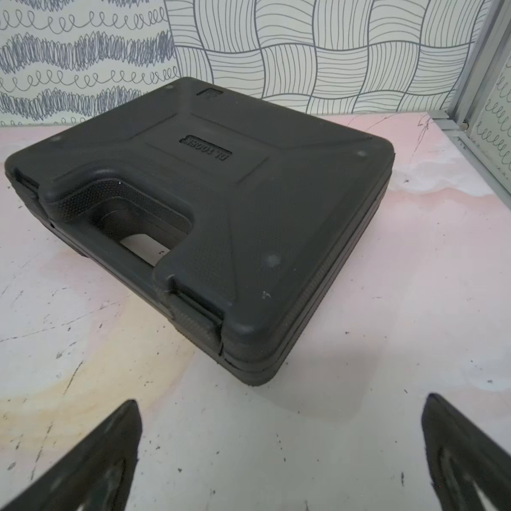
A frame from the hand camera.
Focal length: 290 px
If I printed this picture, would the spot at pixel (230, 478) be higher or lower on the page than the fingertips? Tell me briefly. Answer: The spot at pixel (230, 478) is lower in the picture.
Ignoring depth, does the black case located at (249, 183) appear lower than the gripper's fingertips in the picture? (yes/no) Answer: No.
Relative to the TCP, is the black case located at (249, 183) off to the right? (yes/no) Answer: no
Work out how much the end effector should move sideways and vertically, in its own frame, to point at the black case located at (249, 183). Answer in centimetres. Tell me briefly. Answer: It's 2.0 cm to the left and 4.2 cm up.
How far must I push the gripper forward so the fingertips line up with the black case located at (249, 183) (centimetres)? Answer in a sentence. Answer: Only counting the approach direction, the black case located at (249, 183) is forward of the fingertip plane by 11.6 cm.
